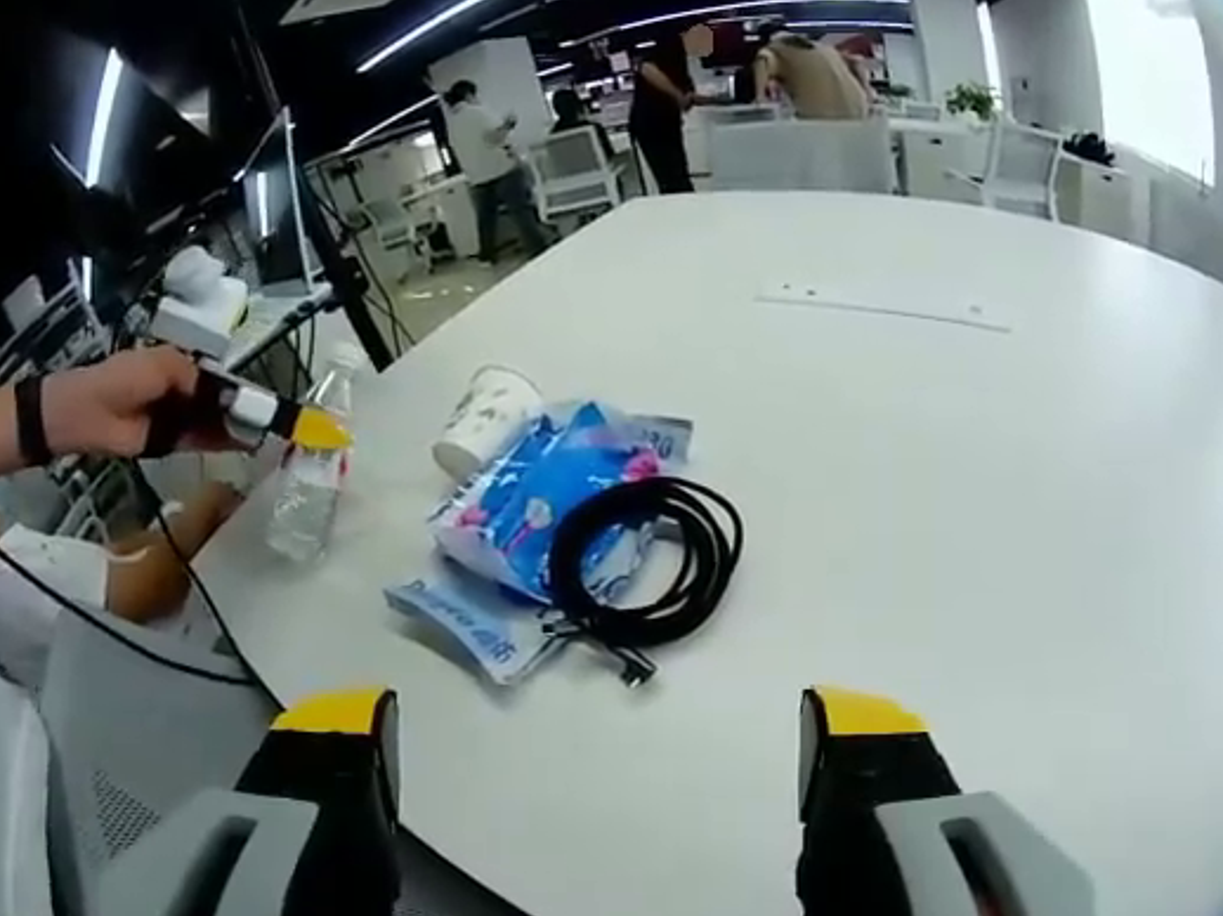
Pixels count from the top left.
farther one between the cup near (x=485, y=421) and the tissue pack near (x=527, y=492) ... cup
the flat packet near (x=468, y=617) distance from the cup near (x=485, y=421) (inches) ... 5.9
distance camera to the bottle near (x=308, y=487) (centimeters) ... 34.4
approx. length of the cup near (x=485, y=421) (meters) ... 0.094
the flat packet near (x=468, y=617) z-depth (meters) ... 0.279
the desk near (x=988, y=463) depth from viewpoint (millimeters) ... 268
